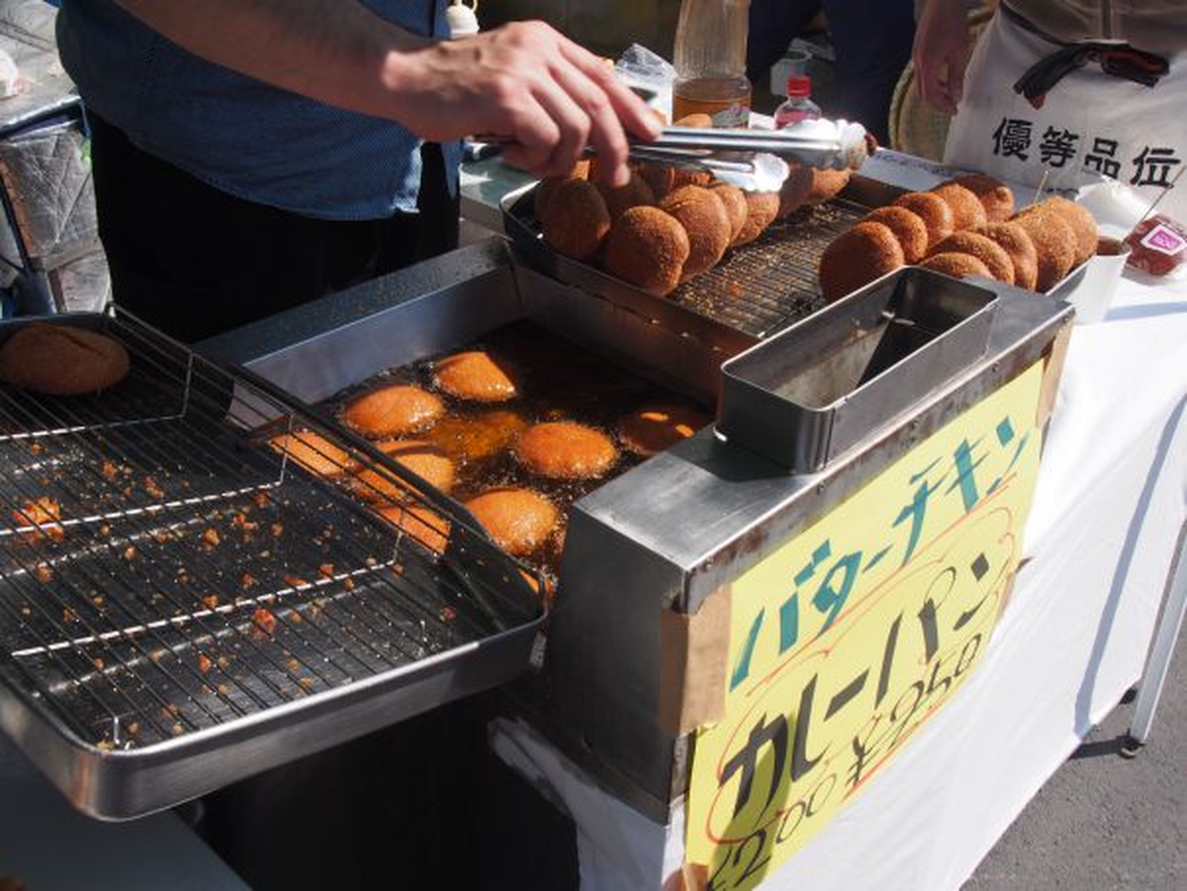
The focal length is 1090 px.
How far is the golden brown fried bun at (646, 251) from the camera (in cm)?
203.5
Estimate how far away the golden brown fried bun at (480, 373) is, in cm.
191.9
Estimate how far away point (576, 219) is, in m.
2.080
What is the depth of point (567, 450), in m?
1.744
